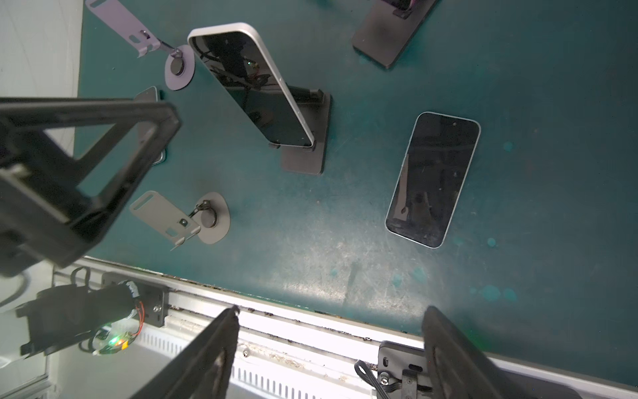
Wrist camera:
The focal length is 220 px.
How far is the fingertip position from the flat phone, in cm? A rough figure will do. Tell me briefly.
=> 23 cm in a straight line.
